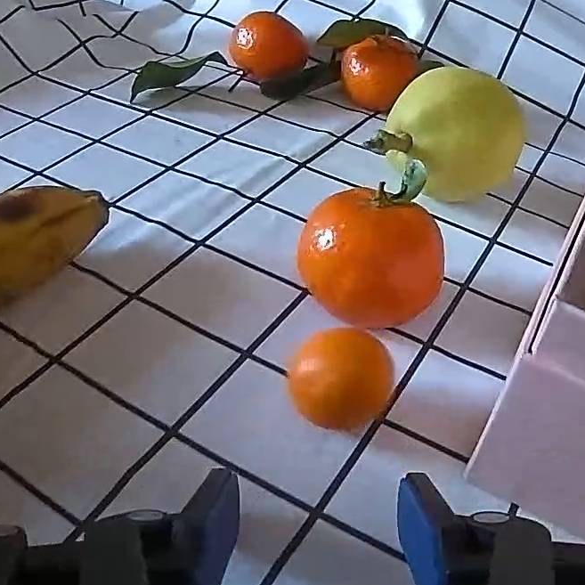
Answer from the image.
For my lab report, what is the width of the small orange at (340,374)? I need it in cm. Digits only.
3.0
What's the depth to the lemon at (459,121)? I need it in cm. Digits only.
25.7
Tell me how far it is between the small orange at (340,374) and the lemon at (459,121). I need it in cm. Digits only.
13.4
